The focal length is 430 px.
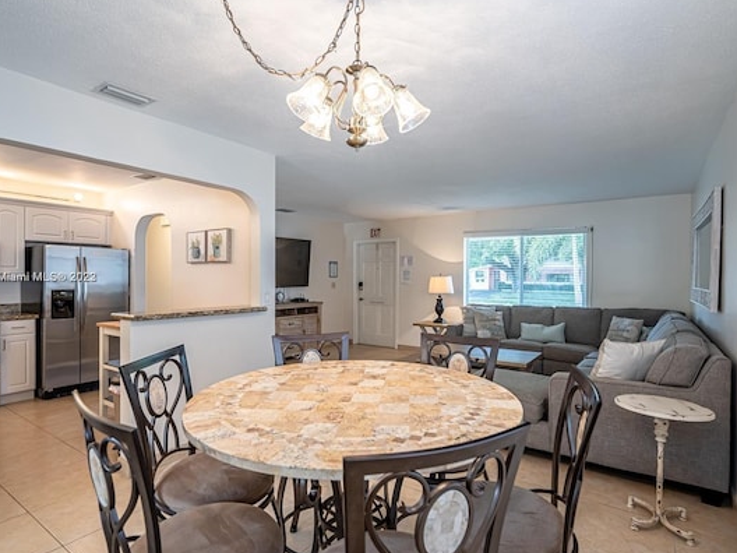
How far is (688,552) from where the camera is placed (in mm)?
1987

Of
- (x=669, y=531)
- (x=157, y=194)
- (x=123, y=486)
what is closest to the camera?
(x=669, y=531)

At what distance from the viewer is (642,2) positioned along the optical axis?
5.22 ft

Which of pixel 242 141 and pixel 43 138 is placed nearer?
pixel 43 138

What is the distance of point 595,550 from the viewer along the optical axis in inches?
78.5

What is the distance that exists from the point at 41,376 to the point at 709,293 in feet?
19.7

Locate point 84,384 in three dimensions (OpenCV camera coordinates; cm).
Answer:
(-310, 118, 461)

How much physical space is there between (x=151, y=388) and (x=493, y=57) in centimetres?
212

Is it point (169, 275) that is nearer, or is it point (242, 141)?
point (242, 141)

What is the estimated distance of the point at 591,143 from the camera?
129 inches

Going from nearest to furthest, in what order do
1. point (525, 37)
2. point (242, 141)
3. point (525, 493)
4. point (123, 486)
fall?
point (525, 493)
point (525, 37)
point (123, 486)
point (242, 141)

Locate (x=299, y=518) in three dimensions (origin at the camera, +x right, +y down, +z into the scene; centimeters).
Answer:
(-37, 128, 225)

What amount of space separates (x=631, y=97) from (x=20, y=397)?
5.76 m

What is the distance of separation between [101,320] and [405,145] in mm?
3829

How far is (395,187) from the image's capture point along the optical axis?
16.0 ft

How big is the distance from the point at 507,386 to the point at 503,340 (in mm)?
2359

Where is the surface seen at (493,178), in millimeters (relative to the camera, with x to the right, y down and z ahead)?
(1283, -1012, 4391)

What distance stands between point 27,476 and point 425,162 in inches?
145

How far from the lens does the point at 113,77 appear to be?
2.20m

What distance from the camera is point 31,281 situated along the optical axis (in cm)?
447

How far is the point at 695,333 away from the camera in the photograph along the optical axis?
10.3ft

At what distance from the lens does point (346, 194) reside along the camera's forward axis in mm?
5309

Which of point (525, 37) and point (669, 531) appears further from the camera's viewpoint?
point (669, 531)
